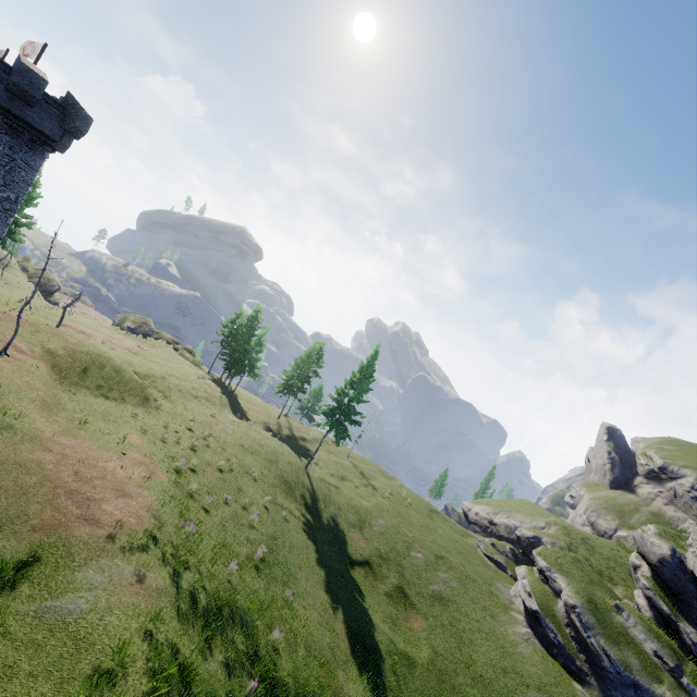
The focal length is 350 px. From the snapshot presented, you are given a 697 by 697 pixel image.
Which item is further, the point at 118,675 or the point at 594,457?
the point at 594,457

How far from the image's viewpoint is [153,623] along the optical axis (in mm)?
10914

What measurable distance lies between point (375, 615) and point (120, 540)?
19.3 meters

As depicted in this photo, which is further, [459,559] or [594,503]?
[594,503]

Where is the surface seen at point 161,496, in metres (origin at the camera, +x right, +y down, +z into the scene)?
(-9.40, 7.43, 17.55)

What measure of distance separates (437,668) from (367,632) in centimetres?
617

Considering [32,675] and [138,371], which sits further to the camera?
[138,371]

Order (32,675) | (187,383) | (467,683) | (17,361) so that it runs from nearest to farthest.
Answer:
(32,675) < (17,361) < (467,683) < (187,383)

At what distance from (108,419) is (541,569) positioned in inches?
1558

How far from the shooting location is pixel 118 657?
9297 millimetres

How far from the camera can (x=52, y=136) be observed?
2227 cm

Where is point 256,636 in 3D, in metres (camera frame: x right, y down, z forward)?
(-3.82, 11.96, 14.47)

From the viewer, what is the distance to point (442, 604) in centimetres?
2948

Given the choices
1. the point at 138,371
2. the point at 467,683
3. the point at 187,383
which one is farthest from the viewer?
the point at 187,383

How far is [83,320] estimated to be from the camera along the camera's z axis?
55031mm

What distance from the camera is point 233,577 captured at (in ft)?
56.2

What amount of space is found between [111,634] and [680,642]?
1577 inches

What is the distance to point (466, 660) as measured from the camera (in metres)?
25.1

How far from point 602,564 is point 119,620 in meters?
46.2

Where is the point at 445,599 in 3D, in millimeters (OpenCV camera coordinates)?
(8452, 21767, 30219)

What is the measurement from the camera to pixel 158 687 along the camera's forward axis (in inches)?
372

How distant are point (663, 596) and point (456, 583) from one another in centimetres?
1678

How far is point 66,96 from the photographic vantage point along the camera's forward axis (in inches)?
874
